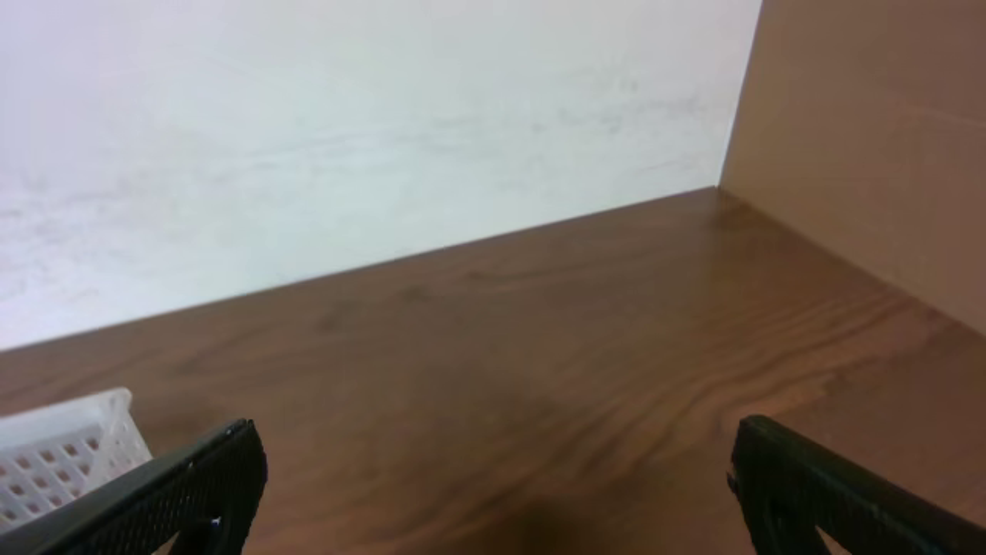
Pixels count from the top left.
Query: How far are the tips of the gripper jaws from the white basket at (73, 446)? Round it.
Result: 0.37 m
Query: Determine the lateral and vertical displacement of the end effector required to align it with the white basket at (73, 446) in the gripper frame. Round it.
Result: 0.28 m left / 0.17 m down
